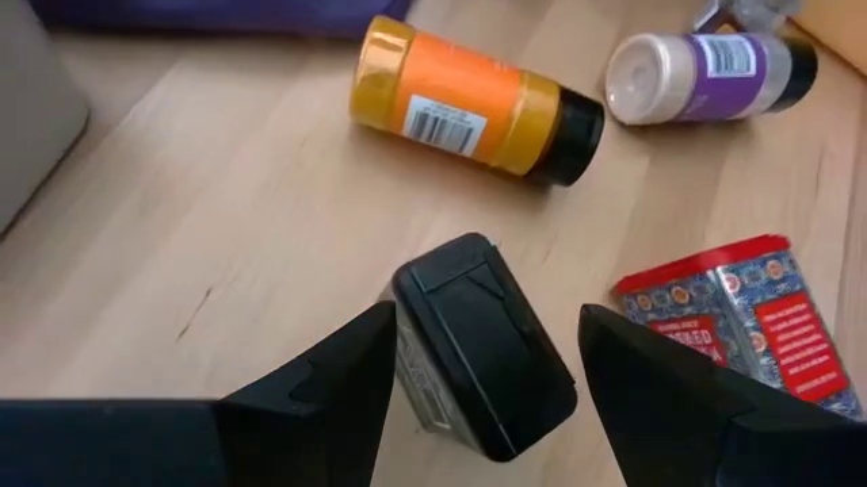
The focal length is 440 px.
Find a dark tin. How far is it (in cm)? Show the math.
Location: (481, 345)
Opposite edges: (413, 258), (526, 450)
Apparent size = √((526 − 413)² + (450 − 258)²) = 223 px
True size ≈ 5.9 cm
Distance from the camera = focal length × true size / apparent size = 440 × 5.9 / 223 = 11.6 cm
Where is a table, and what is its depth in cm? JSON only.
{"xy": [203, 217], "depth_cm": 18.8}
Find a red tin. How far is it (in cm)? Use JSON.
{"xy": [740, 318], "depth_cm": 15.9}
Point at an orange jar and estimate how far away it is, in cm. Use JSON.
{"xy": [468, 115], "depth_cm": 18.9}
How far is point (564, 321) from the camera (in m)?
0.215
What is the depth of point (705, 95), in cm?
23.0
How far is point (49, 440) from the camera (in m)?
0.037
